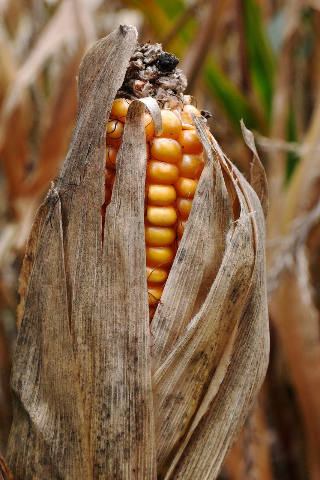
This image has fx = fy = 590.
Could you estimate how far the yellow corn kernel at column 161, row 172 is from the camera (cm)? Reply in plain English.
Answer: 15.8 centimetres from the camera.
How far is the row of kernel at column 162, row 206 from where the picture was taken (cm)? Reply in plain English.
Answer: Around 16.0 centimetres.
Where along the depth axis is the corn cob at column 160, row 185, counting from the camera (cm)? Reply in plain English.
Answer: It's about 15.9 centimetres away.
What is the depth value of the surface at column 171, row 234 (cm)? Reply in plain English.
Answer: About 16.1 centimetres.
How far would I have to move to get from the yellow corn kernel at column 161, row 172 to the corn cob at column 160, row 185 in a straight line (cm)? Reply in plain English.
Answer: That's roughly 0.4 centimetres.
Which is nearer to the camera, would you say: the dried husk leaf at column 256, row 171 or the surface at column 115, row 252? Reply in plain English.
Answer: Looks like the surface at column 115, row 252.
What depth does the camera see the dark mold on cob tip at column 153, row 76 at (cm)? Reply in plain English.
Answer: That's 16.2 centimetres.
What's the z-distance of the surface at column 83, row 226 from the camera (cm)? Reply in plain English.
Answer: Roughly 15.4 centimetres from the viewpoint.
